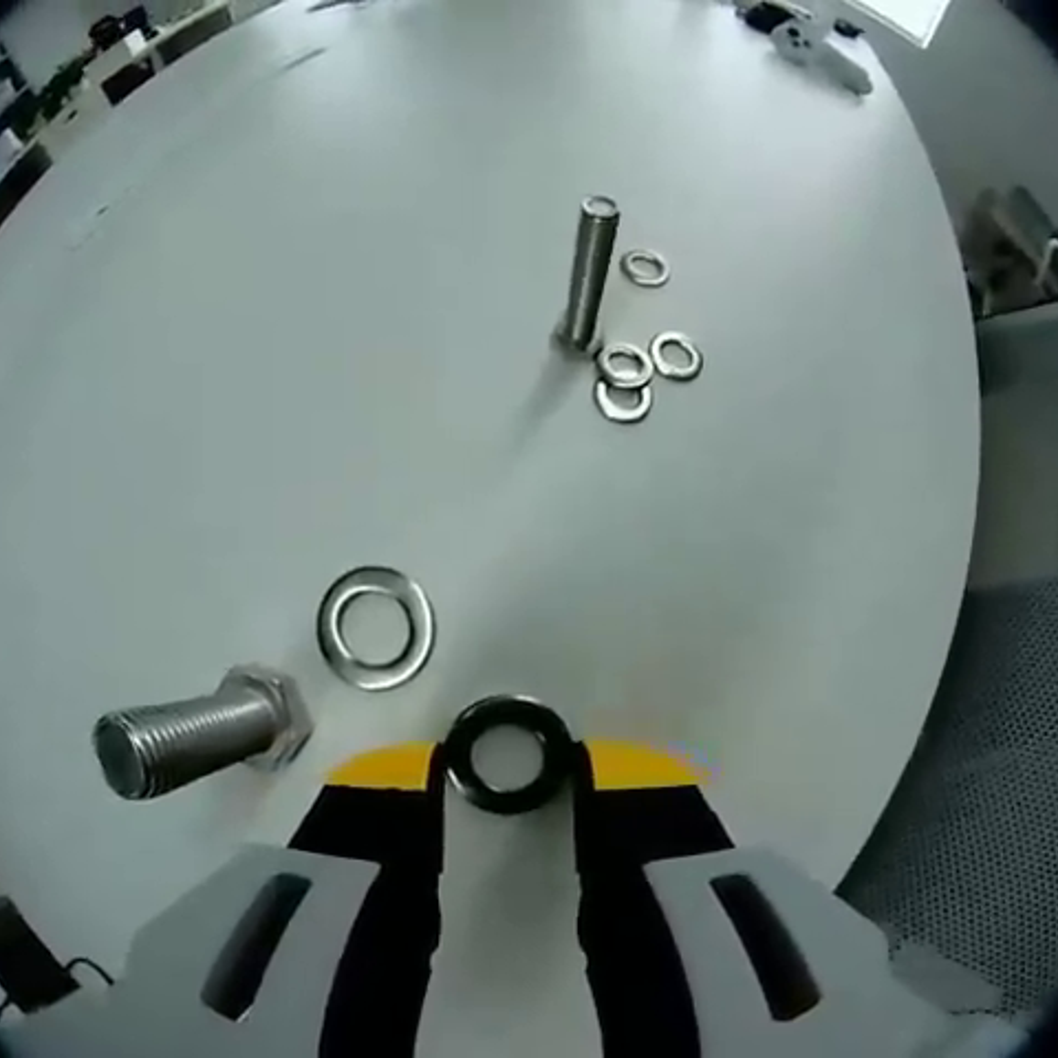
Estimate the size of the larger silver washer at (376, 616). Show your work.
True span: about 3.7 cm
Edges: (376, 567), (376, 691)
Apparent span = 691 - 567 = 124 px
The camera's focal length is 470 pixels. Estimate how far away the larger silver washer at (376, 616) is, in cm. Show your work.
Distance = focal length * true span / apparent span = 470 * 3.7 / 124 = 14.0 cm
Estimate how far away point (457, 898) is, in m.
0.117
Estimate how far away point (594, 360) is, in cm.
14.8
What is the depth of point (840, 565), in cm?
13.3
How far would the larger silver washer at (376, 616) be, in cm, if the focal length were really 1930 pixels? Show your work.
Distance = focal length * true span / apparent span = 1930 * 3.7 / 124 = 57.6 cm
